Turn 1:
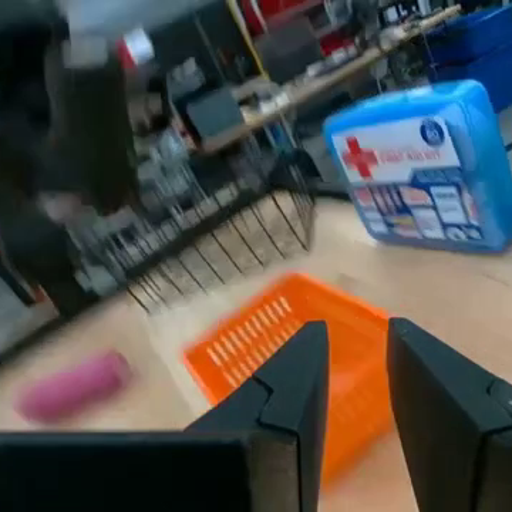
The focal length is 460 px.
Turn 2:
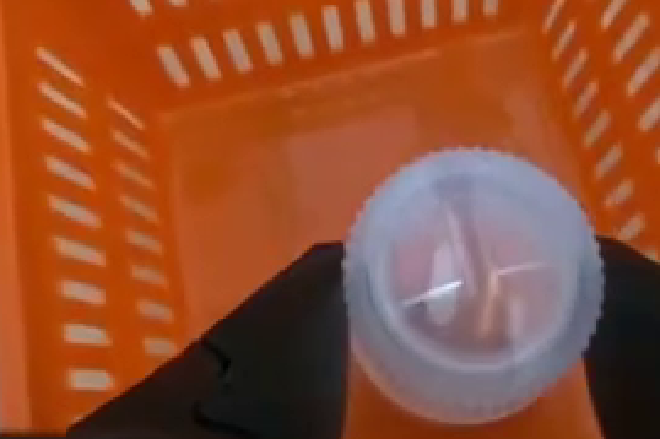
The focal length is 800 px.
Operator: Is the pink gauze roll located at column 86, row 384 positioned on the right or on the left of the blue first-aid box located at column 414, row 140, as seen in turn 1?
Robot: Left.
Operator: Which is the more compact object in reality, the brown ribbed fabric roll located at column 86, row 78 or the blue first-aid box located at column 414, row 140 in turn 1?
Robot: The brown ribbed fabric roll.
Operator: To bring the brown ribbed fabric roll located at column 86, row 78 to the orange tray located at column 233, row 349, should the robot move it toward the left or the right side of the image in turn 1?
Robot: Right.
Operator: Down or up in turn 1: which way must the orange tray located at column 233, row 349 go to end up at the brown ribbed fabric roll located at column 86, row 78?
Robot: Up.
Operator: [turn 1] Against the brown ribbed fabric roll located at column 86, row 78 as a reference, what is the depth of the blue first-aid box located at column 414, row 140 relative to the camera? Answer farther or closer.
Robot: Farther.
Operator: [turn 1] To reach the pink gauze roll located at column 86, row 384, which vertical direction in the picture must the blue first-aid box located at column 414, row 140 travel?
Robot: Down.
